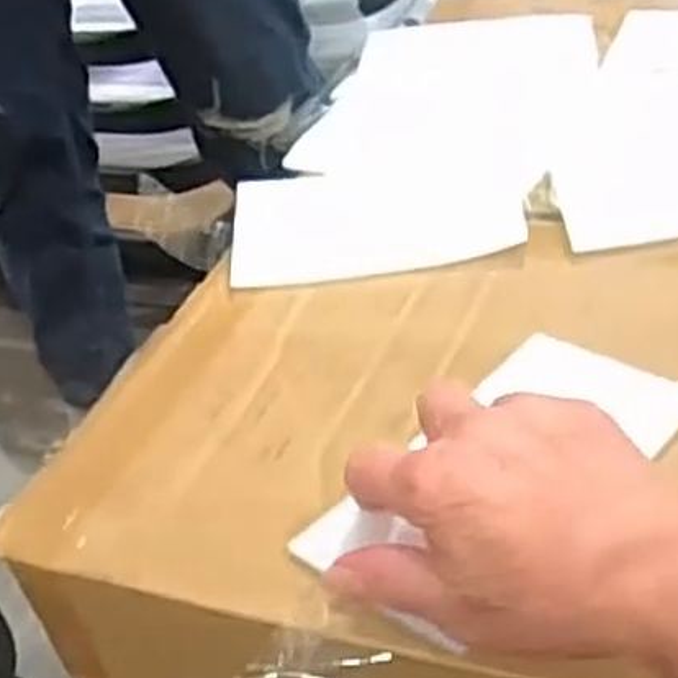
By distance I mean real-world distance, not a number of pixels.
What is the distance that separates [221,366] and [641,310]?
0.611ft

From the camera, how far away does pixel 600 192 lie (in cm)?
55.5

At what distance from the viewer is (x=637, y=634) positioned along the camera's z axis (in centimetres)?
28.4

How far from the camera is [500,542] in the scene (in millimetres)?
310

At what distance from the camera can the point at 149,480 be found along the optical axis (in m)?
0.449

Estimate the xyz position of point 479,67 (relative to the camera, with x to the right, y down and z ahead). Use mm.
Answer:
(86, -166, 684)

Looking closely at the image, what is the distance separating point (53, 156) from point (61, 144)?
0.046ft

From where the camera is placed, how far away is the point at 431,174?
59.2 cm

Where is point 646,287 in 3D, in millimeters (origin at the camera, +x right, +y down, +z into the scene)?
(137, -23, 494)

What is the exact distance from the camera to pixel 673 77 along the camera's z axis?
0.638 metres

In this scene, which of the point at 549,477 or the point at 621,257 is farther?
the point at 621,257

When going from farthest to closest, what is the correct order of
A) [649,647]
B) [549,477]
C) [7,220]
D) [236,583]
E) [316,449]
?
[7,220]
[316,449]
[236,583]
[549,477]
[649,647]

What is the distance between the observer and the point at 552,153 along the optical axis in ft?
1.938

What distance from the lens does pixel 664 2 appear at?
730mm

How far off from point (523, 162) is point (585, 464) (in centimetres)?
29.0

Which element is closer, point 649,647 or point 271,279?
point 649,647

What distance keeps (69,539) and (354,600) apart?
122 millimetres

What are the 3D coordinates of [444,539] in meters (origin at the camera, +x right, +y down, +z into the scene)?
(0.031, 0.058, 0.323)

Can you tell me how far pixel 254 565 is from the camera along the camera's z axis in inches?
15.88

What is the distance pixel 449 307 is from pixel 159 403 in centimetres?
13.7

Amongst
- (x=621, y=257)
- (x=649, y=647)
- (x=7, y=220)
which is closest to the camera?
(x=649, y=647)

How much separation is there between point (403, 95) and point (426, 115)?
31 millimetres

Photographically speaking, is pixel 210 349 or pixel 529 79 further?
pixel 529 79
